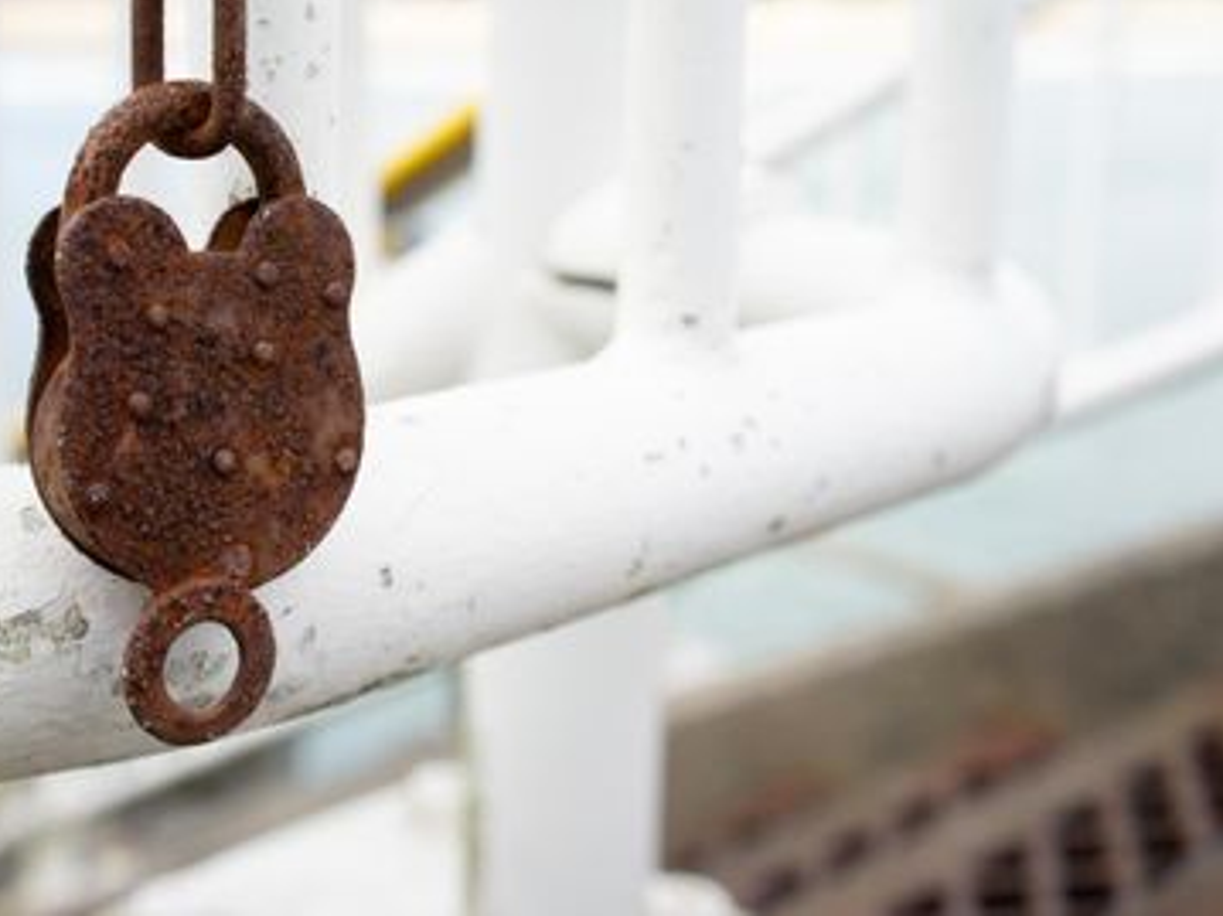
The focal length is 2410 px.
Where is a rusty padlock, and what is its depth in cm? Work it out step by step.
Location: (192, 389)
Edge pixels: (185, 83), (206, 737)
Span in pixels = √((206 − 185)² + (737 − 83)²) = 654 px
Actual span ≈ 13.0 cm
Depth = focal length × actual span ÷ span in pixels = 2410 × 13.0 ÷ 654 = 47.9 cm
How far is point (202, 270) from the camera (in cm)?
47.7
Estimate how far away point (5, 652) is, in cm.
48.6
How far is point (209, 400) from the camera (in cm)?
47.9
